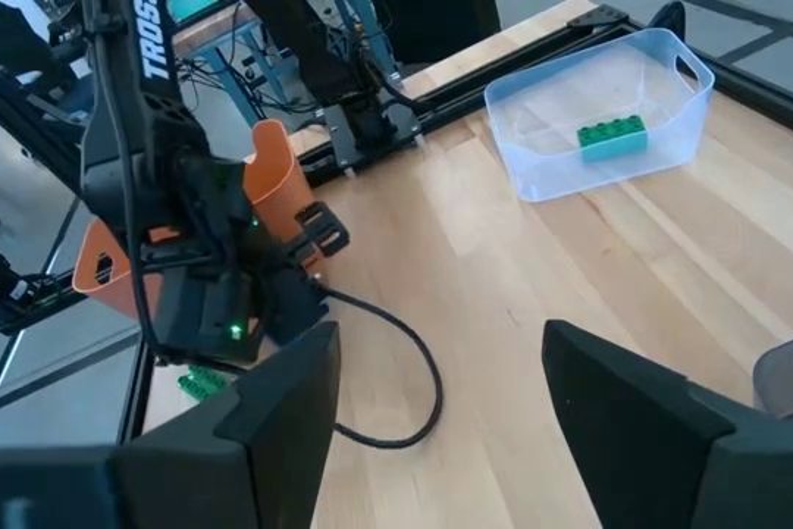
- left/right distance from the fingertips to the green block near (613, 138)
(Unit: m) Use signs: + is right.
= 0.191
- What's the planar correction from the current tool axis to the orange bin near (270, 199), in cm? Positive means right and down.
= [-13.7, 5.4]
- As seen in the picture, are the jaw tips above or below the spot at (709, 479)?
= above
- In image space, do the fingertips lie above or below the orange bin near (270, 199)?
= below
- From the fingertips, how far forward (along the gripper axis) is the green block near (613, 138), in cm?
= 35.5
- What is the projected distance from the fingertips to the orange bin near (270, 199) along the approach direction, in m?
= 0.373
